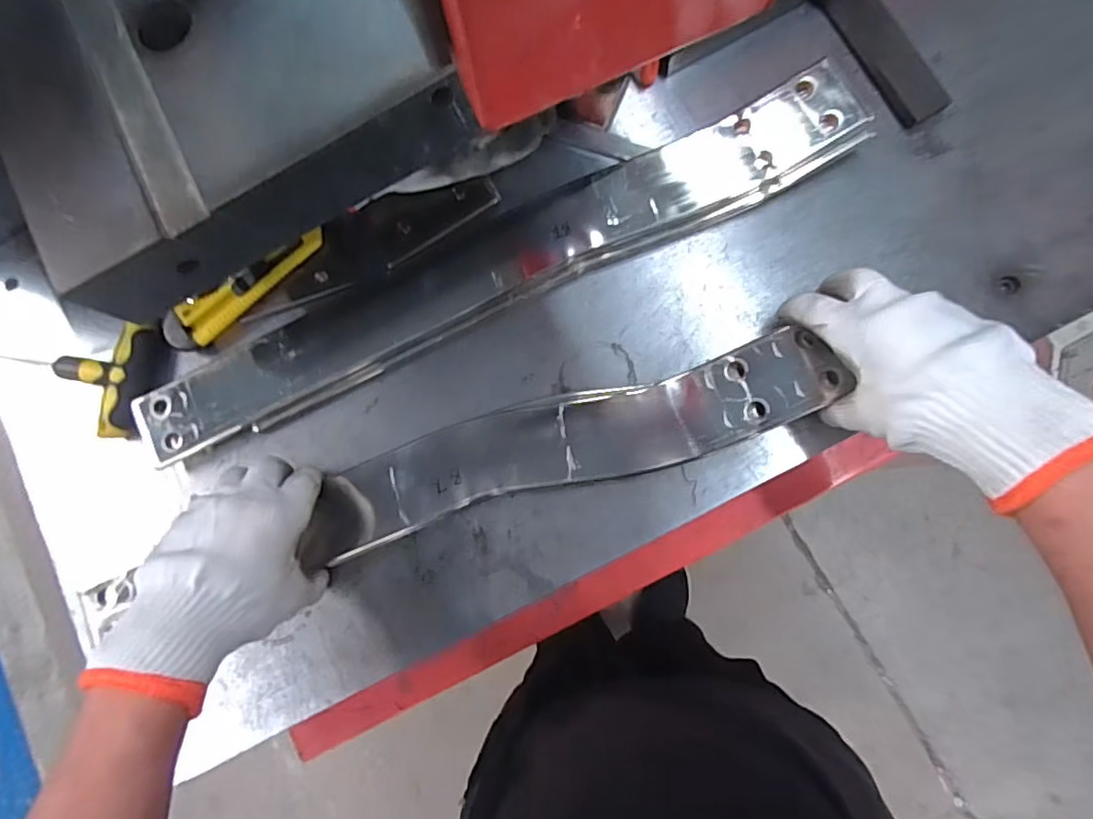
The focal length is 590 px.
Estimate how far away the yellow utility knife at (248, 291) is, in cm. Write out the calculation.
Edge pixels: (163, 334), (323, 244)
Physical span across the view ≈ 14.4 cm
Span in pixels = √((323 − 163)² + (334 − 244)²) = 184 px
Depth = focal length × physical span ÷ span in pixels = 590 × 14.4 ÷ 184 = 46.2 cm
